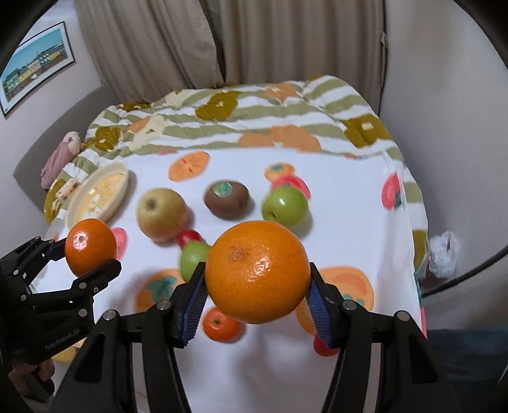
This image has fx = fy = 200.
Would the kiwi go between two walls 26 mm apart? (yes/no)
No
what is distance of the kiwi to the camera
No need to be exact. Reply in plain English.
The kiwi sits about 236 mm away.
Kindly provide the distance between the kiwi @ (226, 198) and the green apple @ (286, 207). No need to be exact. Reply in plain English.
roughly 76 mm
